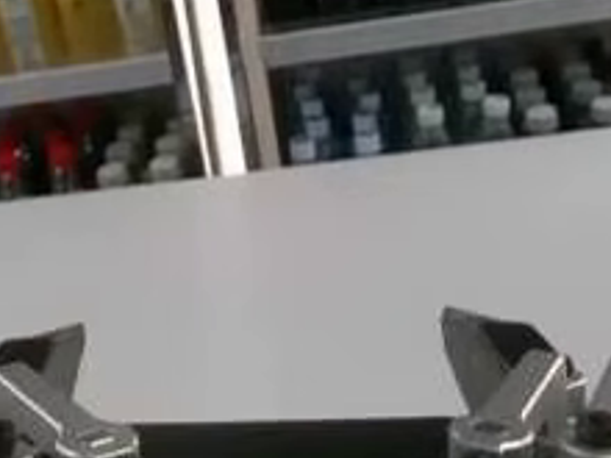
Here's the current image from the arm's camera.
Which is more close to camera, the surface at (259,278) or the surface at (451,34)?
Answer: Should be the surface at (259,278).
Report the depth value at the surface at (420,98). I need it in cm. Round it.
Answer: It's roughly 120 centimetres from the lens.
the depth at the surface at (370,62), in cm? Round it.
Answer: Roughly 134 centimetres.
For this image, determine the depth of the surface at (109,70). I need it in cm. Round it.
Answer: 111 centimetres.
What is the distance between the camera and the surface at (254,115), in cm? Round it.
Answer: 114 centimetres from the camera.
